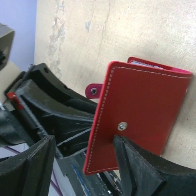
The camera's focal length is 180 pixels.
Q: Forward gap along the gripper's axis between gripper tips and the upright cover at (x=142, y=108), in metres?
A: The upright cover at (x=142, y=108) is 0.009 m ahead.
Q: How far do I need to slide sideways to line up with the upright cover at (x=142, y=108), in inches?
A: Close to 1.8 in to the right.
